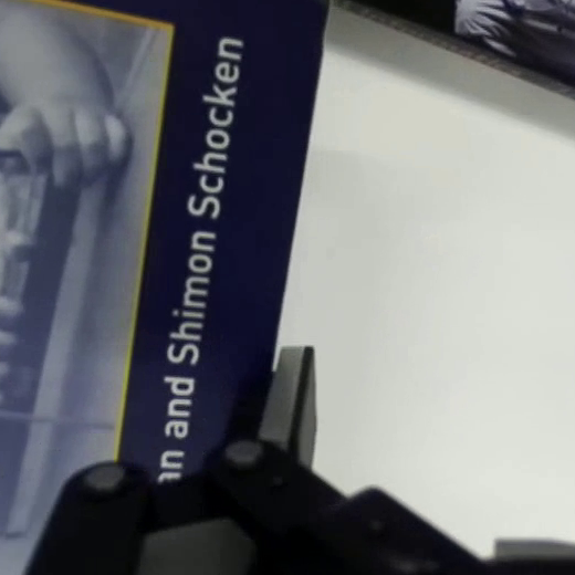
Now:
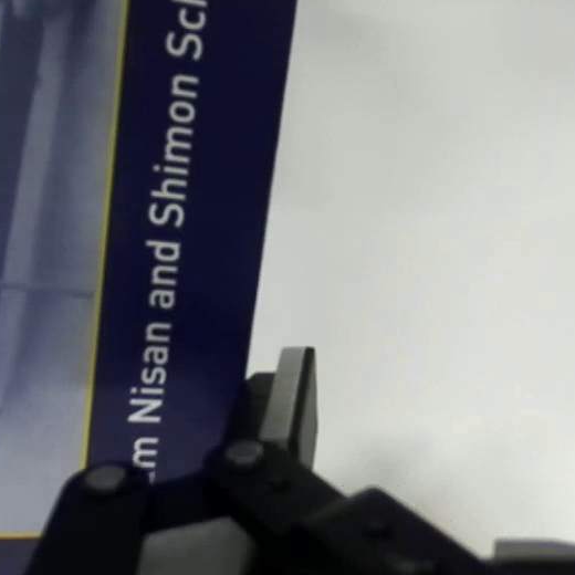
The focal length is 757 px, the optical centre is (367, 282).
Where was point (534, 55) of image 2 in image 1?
[471, 235]
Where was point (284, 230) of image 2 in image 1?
hidden
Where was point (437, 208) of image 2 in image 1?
[371, 367]
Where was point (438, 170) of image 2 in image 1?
[374, 333]
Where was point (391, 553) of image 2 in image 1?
on the gripper
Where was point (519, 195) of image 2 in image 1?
[450, 359]
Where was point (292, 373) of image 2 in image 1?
on the gripper
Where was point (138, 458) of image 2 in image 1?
out of view
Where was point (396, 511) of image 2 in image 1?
on the gripper
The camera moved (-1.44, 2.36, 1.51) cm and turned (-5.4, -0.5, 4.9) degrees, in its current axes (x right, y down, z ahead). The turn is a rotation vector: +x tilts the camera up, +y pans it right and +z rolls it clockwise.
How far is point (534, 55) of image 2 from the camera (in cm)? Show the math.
In image 1: (471, 235)
Lens distortion: small
Corrected for the turn = (471, 235) rotated by (5.4, 0.5, -4.9) degrees = (471, 154)
Parallax in y = 154 - 55 = 99 px
Pixels from centre = 154 - 282 = -128 px
Depth = (focal length · move down - pixels from centre · move ahead) / parallax = (757 · 2.36 - (-128) · 1.51) / 99 = (1786.52 - (-193.28)) / 99 = 1979.8 / 99 = 20.0 cm
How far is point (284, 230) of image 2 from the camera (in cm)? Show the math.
In image 1: hidden, so can't triangulate
Estimated depth ≈ 19.3 cm
